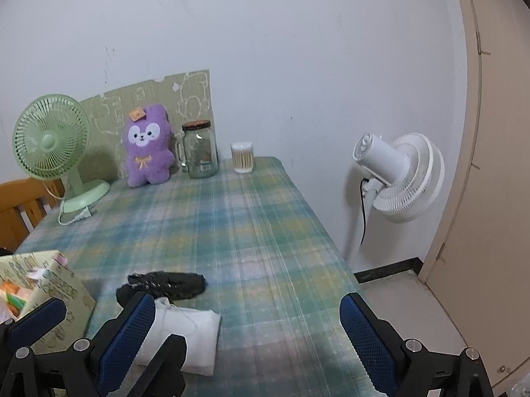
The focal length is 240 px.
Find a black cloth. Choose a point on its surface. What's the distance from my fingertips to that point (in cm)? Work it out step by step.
Where the fingertips would meet: pixel (248, 294), depth ~ 12.9 cm
Black cloth: pixel (167, 283), depth ~ 25.5 cm
Ahead = object depth - fingertip depth = 25.5 - 12.9 = 12.6 cm
Right of the fingertips ~ -9.0 cm
Down from the fingertips ~ 2.6 cm
Straight-line distance = sqrt(ahead**2 + right**2 + down**2) = sqrt(12.6**2 + (-9.0)**2 + 2.6**2) = 15.7 cm
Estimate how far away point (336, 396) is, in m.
0.169
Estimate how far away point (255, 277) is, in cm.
30.7
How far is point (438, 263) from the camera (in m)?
0.954
